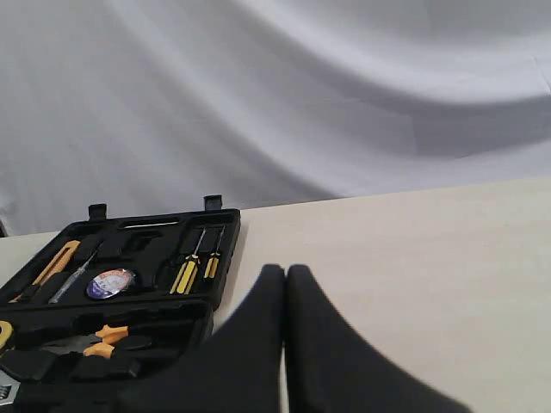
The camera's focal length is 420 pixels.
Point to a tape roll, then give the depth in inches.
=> column 109, row 282, 19.3 in
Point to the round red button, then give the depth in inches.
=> I can't answer that: there isn't a round red button in the photo.
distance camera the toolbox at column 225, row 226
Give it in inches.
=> Around 23.3 in.
